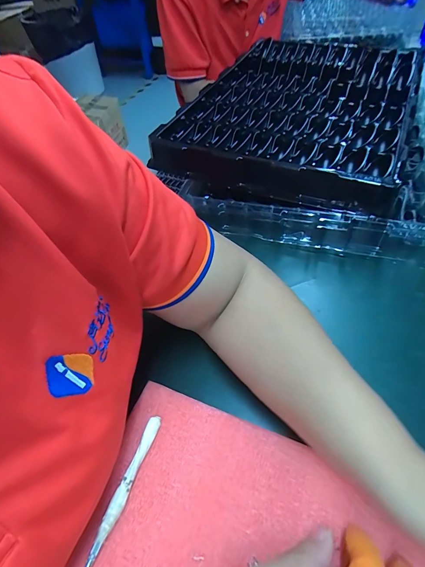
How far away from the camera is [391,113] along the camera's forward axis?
0.47 m

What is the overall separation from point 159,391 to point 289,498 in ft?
0.45

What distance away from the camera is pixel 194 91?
0.81m

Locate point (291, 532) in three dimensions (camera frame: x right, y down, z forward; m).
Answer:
(0.056, 0.174, 0.219)

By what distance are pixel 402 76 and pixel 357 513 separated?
675 millimetres

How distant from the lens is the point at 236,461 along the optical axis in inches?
9.86

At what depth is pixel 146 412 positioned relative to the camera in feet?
0.92

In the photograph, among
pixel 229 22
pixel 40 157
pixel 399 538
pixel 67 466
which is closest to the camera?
pixel 40 157

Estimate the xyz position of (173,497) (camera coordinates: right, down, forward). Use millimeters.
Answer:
(-29, 163, 239)

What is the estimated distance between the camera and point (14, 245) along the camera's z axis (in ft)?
0.49

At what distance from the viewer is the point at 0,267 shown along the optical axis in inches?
5.86

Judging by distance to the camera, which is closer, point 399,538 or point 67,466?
point 67,466

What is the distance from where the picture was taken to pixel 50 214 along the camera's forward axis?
16.7 cm

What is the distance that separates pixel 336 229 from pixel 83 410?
1.063ft

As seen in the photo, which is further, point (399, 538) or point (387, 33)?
point (387, 33)

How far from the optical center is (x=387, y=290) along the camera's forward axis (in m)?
0.36

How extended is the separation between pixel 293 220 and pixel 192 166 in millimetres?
161

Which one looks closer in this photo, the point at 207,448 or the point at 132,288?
the point at 132,288

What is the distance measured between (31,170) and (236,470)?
0.821 feet

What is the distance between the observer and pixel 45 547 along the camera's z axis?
0.537ft

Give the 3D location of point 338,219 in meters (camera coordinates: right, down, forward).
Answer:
(0.149, -0.076, 0.360)

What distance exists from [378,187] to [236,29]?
2.404 ft

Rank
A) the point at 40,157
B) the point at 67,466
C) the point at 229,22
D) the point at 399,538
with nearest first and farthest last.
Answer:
the point at 40,157
the point at 67,466
the point at 399,538
the point at 229,22
